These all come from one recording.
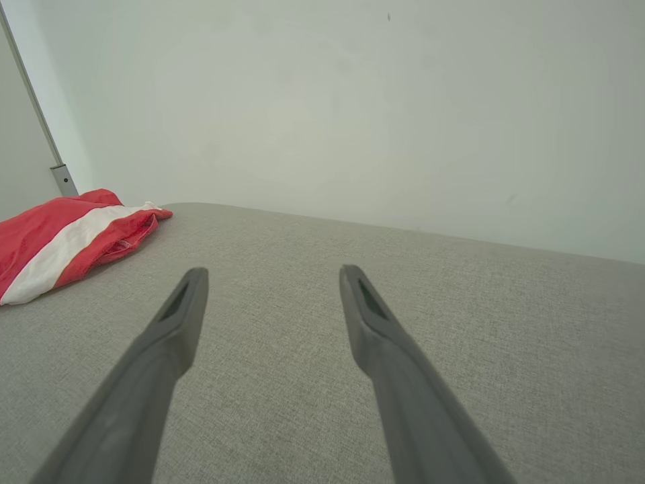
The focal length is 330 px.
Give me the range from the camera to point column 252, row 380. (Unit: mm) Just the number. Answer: 216
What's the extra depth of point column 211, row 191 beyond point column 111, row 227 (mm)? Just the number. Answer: 397
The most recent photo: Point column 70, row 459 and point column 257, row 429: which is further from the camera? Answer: point column 257, row 429
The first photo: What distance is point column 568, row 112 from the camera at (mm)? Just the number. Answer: 453
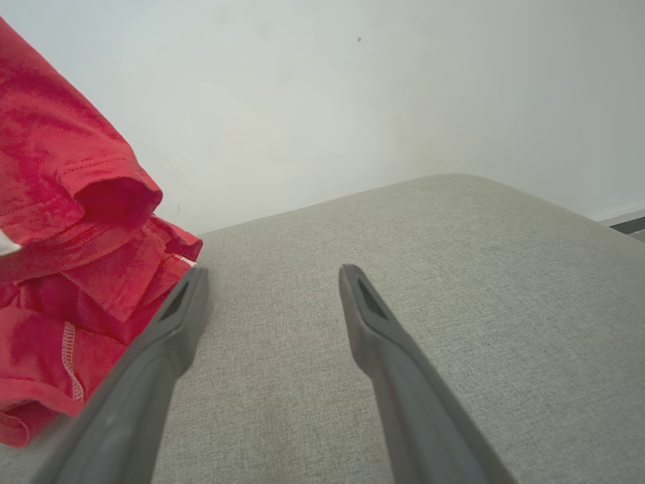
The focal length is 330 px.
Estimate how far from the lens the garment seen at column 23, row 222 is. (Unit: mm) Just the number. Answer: 144
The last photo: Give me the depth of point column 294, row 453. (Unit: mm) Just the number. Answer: 175
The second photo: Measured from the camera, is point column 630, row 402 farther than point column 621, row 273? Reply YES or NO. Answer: NO
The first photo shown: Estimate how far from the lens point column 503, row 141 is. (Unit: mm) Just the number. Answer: 496
